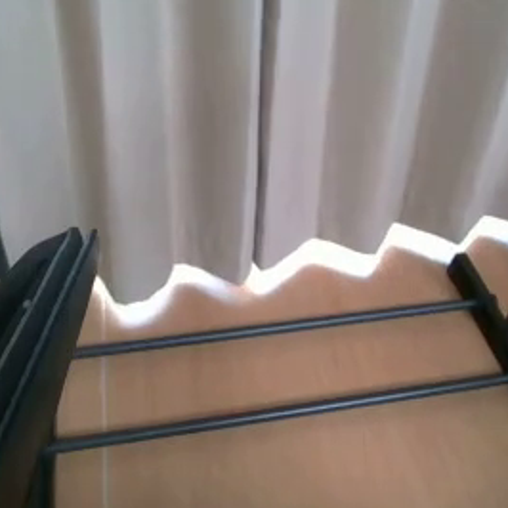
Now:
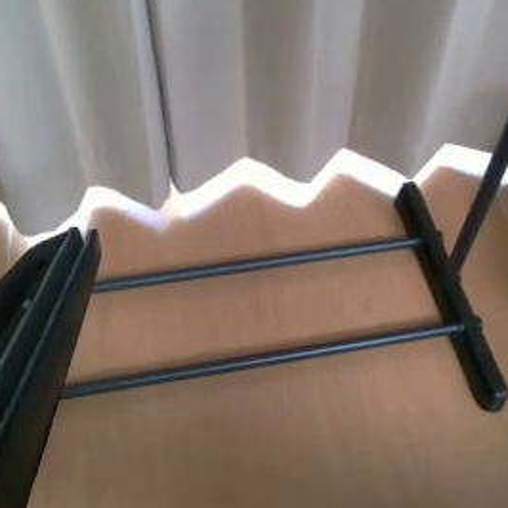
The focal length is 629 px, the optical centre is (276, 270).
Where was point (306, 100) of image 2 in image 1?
[376, 177]
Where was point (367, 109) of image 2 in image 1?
[420, 187]
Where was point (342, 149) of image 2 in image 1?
[395, 224]
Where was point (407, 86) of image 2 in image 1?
[461, 168]
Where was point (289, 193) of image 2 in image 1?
[353, 267]
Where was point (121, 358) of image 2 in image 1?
[213, 403]
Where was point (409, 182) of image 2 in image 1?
[460, 252]
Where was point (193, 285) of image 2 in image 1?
[274, 341]
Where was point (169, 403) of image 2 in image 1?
[261, 443]
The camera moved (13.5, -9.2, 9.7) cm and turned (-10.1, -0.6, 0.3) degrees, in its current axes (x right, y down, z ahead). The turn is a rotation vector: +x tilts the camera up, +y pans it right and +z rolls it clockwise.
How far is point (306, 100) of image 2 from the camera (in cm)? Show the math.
Match in image 1: (376, 177)
Lens distortion: small
With the camera's turn undone = (376, 177) rotated by (10.1, 0.6, -0.3) degrees = (386, 59)
Disparity in x = 386 − 306 = 80 px
Pixels from centre = 386 − 276 = 110 px
Depth = (focal length × move right − pixels from centre × move ahead) / disparity = (629 × 13.5 − 110 × 9.7) / 80 = (8491.5 − 1067) / 80 = 7424.5 / 80 = 92.8 cm
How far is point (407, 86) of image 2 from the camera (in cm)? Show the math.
Match in image 1: (461, 168)
Lens distortion: small
With the camera's turn undone = (461, 168) rotated by (10.1, 0.6, -0.3) degrees = (476, 48)
Disparity in x = 476 − 407 = 69 px
Pixels from centre = 476 − 276 = 200 px
Depth = (focal length × move right − pixels from centre × move ahead) / disparity = (629 × 13.5 − 200 × 9.7) / 69 = (8491.5 − 1940) / 69 = 6551.5 / 69 = 94.9 cm
